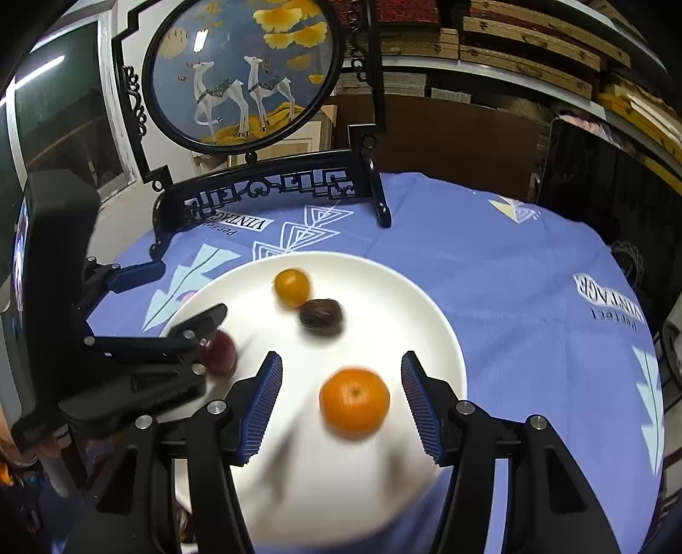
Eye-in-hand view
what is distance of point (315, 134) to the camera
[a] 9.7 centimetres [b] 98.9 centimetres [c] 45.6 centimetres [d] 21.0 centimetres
b

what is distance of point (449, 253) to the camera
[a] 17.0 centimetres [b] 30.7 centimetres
b

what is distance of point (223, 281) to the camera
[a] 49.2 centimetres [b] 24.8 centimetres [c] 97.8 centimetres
b

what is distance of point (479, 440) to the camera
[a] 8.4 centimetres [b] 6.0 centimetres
b

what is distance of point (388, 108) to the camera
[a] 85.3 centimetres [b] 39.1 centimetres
a

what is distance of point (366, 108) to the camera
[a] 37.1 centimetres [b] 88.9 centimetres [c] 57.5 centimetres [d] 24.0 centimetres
b

